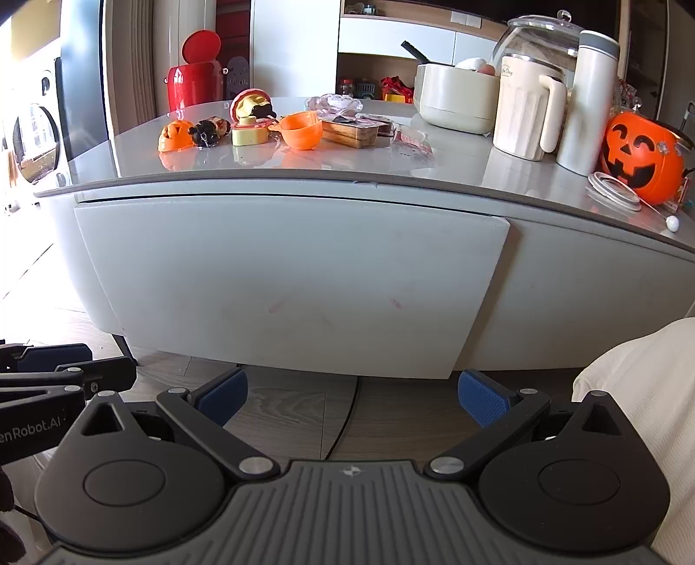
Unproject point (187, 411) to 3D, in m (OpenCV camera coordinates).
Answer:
(-0.041, 0.030, 0.071)

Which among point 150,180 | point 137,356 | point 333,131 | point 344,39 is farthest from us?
point 344,39

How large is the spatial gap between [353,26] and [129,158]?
142.3 cm

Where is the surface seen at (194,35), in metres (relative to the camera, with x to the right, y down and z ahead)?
(-0.715, -1.180, 0.997)

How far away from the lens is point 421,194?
0.800ft

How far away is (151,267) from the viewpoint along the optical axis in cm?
29.6

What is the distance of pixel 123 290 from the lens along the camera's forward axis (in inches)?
12.66

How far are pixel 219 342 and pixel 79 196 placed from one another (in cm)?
24.2

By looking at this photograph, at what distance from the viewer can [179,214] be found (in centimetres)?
25.5

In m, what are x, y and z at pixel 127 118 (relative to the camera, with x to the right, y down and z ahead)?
(-1.023, -0.800, 1.055)

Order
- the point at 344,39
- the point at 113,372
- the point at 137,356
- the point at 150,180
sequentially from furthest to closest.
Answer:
the point at 344,39
the point at 137,356
the point at 150,180
the point at 113,372

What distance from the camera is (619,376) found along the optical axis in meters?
0.135

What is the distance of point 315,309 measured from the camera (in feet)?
1.054

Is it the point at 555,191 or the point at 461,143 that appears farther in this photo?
the point at 461,143

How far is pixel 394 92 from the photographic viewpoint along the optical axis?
146.6 centimetres

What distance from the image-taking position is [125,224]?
262mm

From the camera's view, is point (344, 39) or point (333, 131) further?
point (344, 39)

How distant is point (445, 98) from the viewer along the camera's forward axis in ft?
1.306

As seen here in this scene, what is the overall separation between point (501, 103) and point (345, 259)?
0.984 ft

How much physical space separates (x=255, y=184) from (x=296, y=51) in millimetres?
1477

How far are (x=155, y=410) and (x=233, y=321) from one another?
277mm

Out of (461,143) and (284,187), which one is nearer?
(284,187)

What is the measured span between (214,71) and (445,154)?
127.8 centimetres
